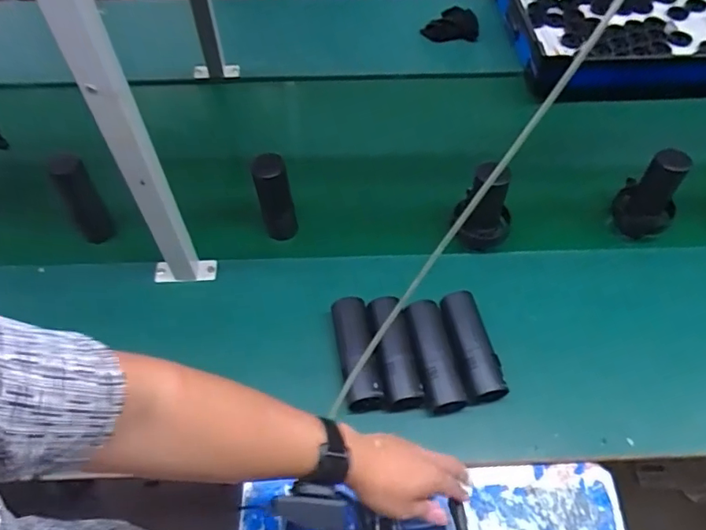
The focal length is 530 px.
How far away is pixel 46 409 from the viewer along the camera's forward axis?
32.2 centimetres

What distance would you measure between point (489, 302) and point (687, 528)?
3.282ft

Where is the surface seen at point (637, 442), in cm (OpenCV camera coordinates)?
(40.1, 24.9, 76.1)

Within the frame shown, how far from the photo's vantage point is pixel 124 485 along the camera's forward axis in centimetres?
136.4

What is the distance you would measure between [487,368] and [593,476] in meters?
0.202

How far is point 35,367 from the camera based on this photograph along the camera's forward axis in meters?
0.322

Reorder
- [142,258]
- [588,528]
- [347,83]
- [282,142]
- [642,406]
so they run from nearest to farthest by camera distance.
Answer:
1. [588,528]
2. [642,406]
3. [142,258]
4. [347,83]
5. [282,142]

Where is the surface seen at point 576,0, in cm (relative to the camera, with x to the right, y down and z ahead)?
(58.5, -69.3, 138.8)

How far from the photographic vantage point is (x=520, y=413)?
79.0cm

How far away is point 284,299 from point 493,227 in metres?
0.377

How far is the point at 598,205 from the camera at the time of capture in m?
1.022

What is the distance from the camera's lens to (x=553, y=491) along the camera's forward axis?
733 millimetres

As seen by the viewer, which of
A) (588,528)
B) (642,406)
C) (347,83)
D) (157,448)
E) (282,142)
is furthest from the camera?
(282,142)

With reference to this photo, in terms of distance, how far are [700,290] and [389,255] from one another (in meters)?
0.519

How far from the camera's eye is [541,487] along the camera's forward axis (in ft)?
2.419

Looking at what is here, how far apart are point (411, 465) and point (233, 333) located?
0.452 metres

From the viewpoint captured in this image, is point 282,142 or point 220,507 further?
point 282,142

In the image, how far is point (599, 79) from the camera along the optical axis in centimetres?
116.7

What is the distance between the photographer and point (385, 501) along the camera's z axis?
53.0 cm

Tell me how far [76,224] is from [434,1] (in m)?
0.989

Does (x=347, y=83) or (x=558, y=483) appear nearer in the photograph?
(x=558, y=483)

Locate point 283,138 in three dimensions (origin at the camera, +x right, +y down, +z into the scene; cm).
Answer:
(-18.8, -34.2, 142.9)

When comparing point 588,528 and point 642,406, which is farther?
point 642,406
